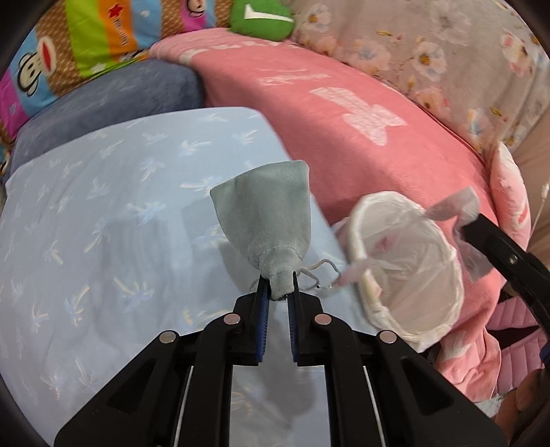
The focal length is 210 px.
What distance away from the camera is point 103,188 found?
0.226 metres

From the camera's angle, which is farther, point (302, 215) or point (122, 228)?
point (122, 228)

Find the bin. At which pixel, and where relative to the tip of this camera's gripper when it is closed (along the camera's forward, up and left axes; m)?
(358,219), offset (0.138, 0.042, -0.104)

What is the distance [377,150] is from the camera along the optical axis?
352 millimetres

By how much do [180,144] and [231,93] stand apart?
0.921ft

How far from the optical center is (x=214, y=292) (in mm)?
201

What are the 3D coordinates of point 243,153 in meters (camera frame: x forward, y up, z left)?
(0.319, 0.113, 0.058)

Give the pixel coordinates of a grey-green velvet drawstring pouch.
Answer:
(266, 213)

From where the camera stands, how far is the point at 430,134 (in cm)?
51.0

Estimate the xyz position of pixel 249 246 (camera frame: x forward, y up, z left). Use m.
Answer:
(0.129, -0.013, 0.019)

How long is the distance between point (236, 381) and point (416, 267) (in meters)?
0.389

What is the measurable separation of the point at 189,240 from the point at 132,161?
0.177 metres

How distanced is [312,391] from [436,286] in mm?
304

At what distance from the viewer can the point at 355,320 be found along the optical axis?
215 millimetres

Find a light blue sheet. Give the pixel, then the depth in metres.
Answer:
[102,206], 0.213 metres

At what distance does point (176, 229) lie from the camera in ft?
0.744

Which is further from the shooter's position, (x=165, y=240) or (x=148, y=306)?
(x=165, y=240)

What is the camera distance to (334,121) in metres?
0.368

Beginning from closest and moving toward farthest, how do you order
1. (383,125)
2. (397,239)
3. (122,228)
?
(122,228), (397,239), (383,125)

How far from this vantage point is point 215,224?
0.798 ft
